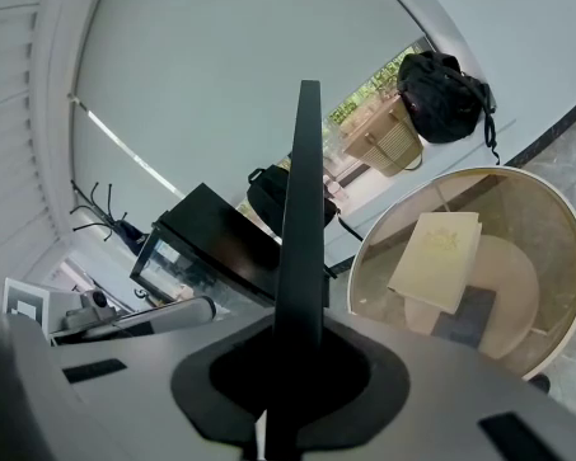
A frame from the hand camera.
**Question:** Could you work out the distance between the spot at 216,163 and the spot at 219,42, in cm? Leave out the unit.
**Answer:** 72.3

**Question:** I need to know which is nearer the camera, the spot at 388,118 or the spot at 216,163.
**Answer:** spot at 388,118

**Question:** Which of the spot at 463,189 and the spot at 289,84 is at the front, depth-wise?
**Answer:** spot at 463,189

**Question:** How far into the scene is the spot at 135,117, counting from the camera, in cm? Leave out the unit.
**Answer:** 106.9

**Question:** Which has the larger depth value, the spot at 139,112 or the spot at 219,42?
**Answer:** spot at 139,112

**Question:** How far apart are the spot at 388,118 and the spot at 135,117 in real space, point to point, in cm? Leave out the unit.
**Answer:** 164.3

